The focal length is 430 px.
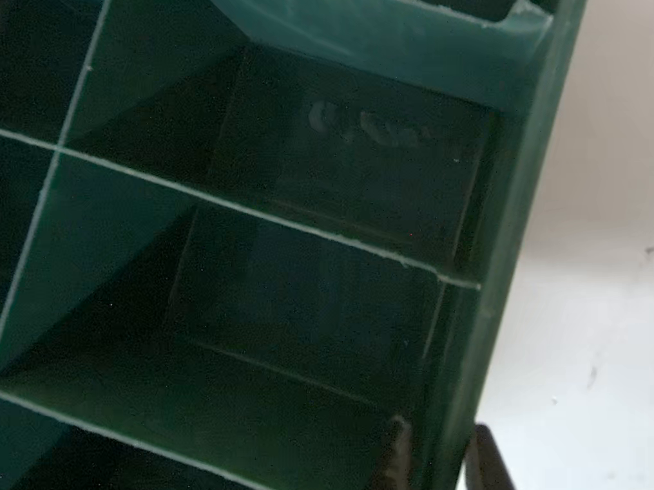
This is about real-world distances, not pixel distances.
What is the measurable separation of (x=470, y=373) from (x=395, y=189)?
3.98 inches

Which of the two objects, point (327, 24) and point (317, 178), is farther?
point (317, 178)

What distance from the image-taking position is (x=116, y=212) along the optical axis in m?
0.16

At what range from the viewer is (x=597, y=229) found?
152mm

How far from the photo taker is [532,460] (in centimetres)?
16.1

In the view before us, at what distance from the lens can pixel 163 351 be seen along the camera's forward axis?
182 mm

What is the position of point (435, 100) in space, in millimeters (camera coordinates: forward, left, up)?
(168, -44, 55)

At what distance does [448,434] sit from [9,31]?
0.739 feet

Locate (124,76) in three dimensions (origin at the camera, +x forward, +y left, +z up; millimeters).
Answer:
(140, 56, 46)

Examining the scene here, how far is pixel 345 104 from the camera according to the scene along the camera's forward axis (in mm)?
177

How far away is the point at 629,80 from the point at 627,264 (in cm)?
7.0

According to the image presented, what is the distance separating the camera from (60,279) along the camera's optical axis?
0.15 meters

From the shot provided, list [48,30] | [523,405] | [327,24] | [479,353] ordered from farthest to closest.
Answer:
[48,30], [523,405], [327,24], [479,353]

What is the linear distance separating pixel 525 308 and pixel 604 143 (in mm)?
70

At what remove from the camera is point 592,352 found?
154 mm

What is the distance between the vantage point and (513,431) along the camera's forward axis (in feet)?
0.54

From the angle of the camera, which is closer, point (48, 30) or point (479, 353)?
point (479, 353)

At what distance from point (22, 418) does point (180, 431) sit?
0.153 ft

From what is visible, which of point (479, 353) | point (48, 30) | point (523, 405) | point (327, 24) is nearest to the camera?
point (479, 353)

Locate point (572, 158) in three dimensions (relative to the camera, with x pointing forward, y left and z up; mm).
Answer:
(154, -98, 32)

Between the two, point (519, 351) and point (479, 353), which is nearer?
point (479, 353)

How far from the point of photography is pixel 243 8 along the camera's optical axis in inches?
6.03
